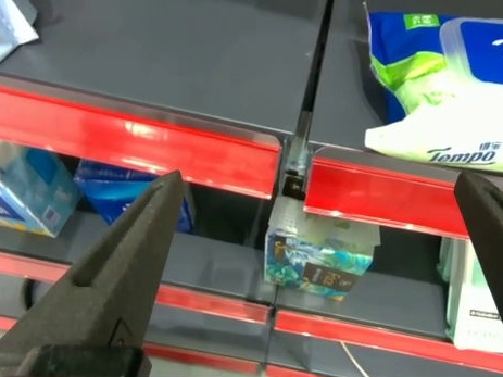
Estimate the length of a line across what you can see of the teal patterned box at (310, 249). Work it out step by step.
Physical size ~ 13.6 cm
Edges: (267, 235), (366, 268)
Apparent size = sqrt((366 - 267)**2 + (268 - 235)**2) = 104 px
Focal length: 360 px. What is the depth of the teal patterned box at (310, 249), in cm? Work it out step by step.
Distance from the camera = focal length * physical size / apparent size = 360 * 13.6 / 104 = 47.1 cm
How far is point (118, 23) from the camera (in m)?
0.278
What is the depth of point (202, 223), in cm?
64.8
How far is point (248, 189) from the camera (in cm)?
25.5
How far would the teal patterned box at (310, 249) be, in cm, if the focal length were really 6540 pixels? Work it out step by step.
Distance from the camera = focal length * physical size / apparent size = 6540 * 13.6 / 104 = 855.2 cm
